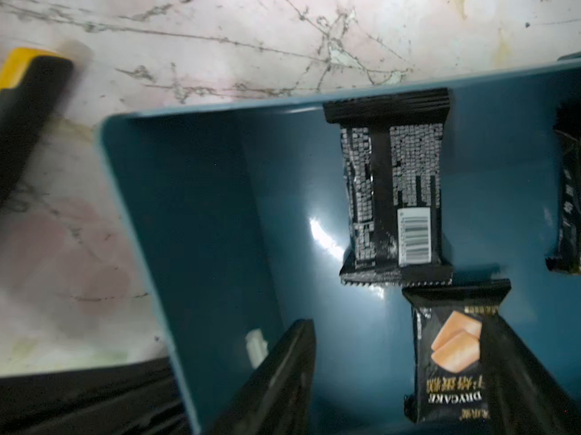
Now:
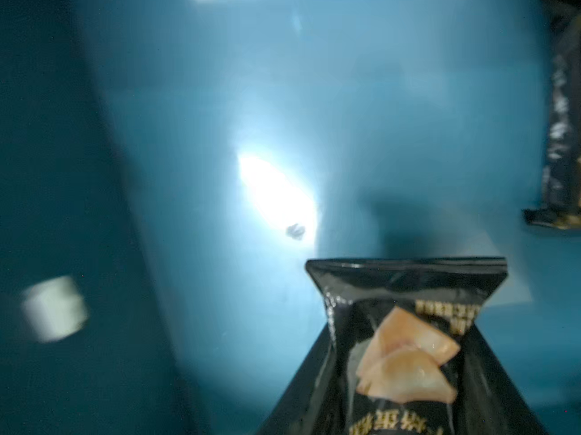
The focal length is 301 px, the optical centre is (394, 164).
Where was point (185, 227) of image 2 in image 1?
[308, 282]
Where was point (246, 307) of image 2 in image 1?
[347, 338]
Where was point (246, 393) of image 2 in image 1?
[344, 402]
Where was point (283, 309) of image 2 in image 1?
[373, 338]
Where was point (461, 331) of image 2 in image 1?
on the gripper
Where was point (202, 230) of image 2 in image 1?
[320, 283]
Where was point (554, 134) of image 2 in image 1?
[569, 210]
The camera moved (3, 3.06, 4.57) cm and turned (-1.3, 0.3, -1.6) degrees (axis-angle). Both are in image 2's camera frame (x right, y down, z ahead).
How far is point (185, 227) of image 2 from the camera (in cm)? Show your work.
In image 1: (308, 282)
Lens distortion: small, but non-square pixels can throw off triangulation
Depth by eye ≈ 11.0 cm
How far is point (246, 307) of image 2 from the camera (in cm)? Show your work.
In image 1: (347, 338)
Lens distortion: small, but non-square pixels can throw off triangulation
Depth by eye ≈ 12.0 cm
